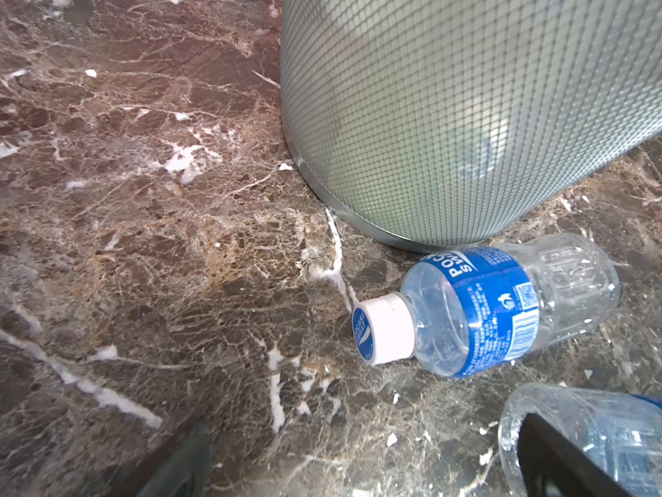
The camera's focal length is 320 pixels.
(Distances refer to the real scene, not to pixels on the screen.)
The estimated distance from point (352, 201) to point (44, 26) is 23.6 centimeters.
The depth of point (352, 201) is 20.5 centimeters.
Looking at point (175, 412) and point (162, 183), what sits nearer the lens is point (175, 412).
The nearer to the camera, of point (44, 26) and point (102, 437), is point (102, 437).
